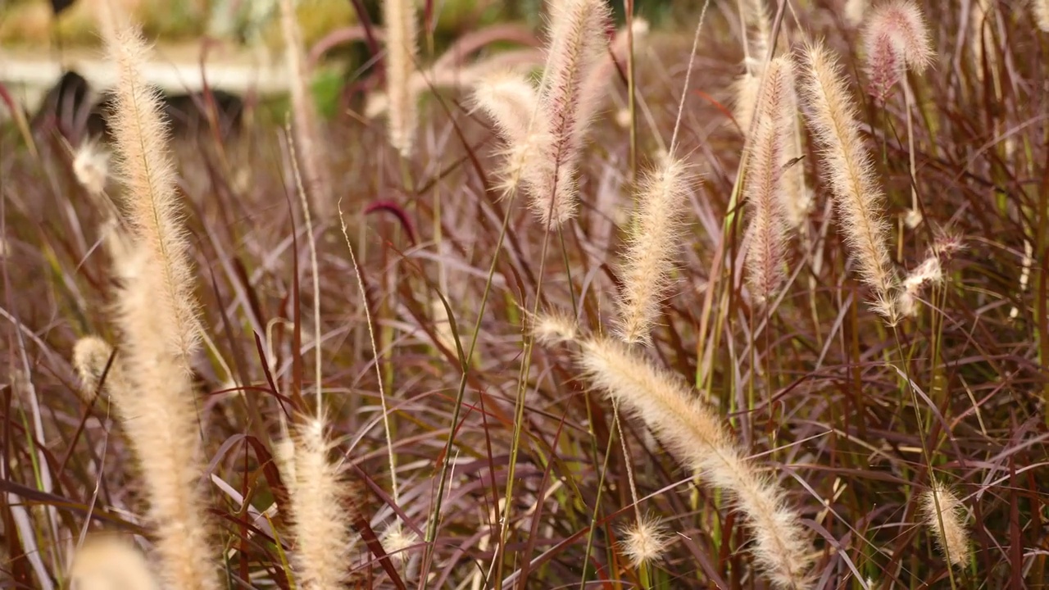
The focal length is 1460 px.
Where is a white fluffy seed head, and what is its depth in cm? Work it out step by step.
Pixel: (850, 174)
Edges: (812, 44), (892, 324)
Apparent size = sqrt((892 - 812)**2 + (324 - 44)**2) = 291 px
True size ~ 15.0 cm
Depth = focal length * true size / apparent size = 1460 * 15.0 / 291 = 75.3 cm
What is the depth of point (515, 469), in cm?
95.5
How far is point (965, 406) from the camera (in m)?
1.010
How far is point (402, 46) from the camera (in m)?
1.068
